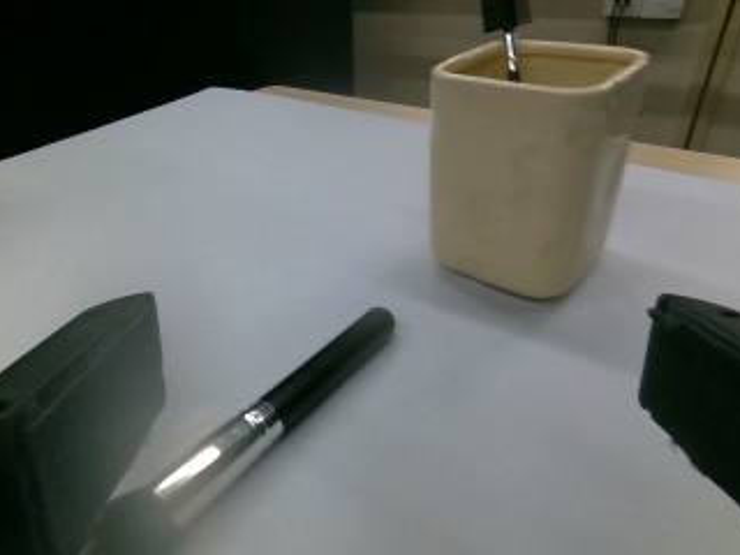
Query: Quick check: width of the cup? (Unit: millimetres)
Result: 90
Query: What is the longest dimension of the cup? (Unit: millimetres)
Result: 132
